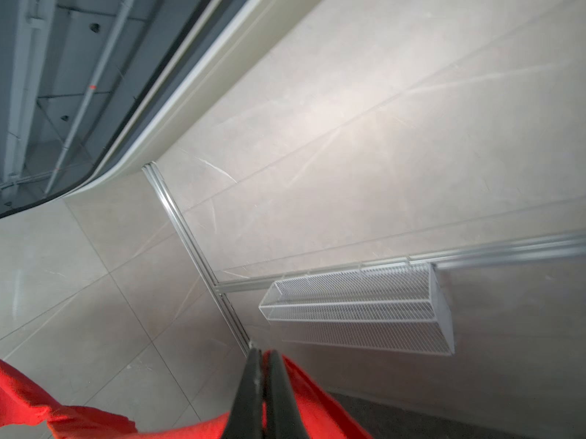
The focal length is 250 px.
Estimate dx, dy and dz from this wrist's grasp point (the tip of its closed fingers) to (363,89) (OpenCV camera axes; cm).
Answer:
(13.8, -27.6, 37.8)

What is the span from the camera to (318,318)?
24.25 inches

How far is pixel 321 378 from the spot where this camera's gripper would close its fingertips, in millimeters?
941

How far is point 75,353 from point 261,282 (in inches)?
21.46

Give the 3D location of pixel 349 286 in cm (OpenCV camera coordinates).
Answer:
(13.4, 15.5, 62.9)

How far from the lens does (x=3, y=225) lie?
552mm

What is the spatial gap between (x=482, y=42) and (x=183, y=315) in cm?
100.2

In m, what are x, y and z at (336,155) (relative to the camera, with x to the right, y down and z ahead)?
(0.090, -0.129, 0.545)

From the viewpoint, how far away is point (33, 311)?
1.853ft

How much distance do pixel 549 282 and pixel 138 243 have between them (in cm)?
102.3

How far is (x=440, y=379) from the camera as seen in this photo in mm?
669

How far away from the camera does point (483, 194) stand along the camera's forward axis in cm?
46.6

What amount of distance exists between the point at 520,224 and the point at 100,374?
40.50 inches

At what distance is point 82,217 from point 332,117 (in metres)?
0.760

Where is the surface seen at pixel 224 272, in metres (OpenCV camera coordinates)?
(-0.267, 0.192, 0.928)

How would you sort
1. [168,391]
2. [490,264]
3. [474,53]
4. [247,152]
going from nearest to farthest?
[474,53], [490,264], [247,152], [168,391]

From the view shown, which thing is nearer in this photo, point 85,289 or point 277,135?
point 277,135

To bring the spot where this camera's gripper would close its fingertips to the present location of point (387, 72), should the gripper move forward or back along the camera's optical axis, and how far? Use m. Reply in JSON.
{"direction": "forward", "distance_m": 0.352}

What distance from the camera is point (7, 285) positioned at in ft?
1.765

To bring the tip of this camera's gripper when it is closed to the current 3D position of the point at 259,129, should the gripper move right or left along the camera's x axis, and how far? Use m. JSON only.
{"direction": "left", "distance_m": 0.074}

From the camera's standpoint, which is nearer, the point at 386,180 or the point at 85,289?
the point at 386,180

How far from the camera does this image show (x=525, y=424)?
0.597 m

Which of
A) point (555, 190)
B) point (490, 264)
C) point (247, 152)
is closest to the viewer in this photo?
point (555, 190)

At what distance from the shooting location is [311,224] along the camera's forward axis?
65.0 cm

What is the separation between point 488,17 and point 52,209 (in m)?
1.016

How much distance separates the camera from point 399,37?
0.420m
